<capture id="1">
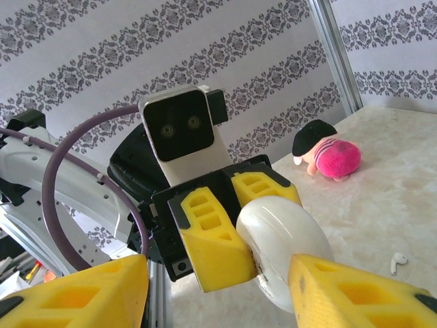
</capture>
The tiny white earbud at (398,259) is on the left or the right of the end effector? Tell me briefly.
The answer is right.

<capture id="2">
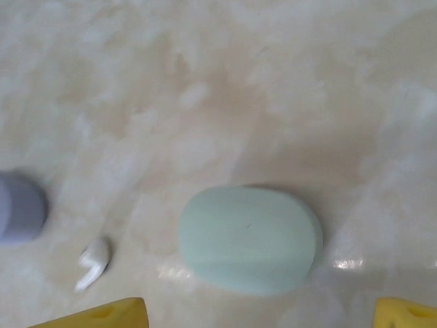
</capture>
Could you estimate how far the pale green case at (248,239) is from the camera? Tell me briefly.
Roughly 12cm from the viewpoint.

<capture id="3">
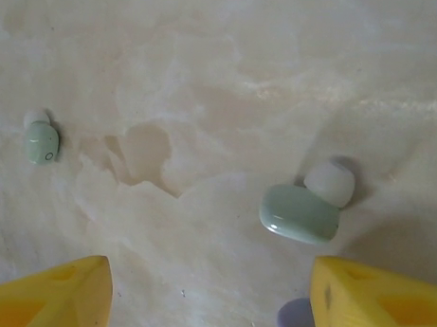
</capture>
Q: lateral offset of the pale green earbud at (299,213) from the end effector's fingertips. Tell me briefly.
I'd say 2cm to the right.

